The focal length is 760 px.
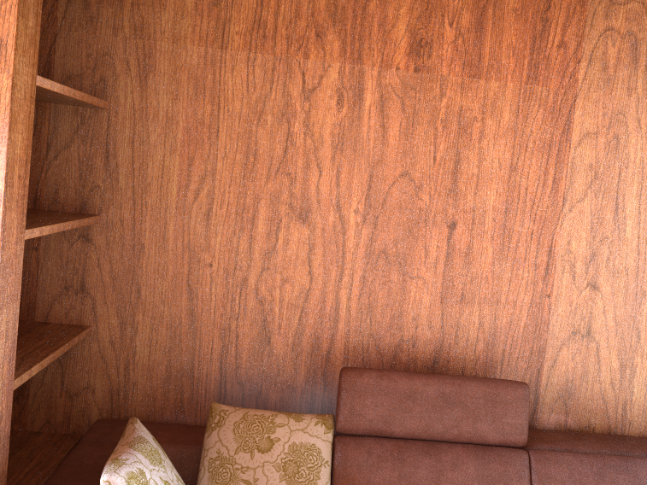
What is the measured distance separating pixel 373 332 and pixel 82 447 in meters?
1.00

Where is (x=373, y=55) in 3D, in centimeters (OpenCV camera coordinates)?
(17, -64, 257)

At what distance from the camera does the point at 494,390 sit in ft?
8.06

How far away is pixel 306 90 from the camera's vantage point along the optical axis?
2569 millimetres

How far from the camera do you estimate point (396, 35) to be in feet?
8.40

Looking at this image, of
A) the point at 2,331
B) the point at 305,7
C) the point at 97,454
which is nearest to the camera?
the point at 2,331

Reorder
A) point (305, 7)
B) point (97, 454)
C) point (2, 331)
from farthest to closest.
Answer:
1. point (305, 7)
2. point (97, 454)
3. point (2, 331)

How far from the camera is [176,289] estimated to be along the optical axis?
8.59ft

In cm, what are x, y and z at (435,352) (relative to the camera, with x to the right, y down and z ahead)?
(40, 39, 266)

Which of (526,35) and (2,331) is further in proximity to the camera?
(526,35)

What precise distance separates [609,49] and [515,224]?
69cm

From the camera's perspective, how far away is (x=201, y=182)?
259 centimetres

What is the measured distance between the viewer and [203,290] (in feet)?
8.60

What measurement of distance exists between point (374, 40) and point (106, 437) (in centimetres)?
157

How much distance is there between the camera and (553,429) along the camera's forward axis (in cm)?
270

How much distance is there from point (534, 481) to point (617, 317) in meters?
0.68

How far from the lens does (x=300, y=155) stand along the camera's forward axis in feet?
8.49

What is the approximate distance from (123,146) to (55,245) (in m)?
0.40

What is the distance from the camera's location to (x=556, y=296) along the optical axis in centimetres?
266

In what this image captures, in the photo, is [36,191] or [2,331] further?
[36,191]

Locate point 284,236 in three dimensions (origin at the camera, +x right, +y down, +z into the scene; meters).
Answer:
(-0.13, -0.02, 2.61)

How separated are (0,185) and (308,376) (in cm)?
128
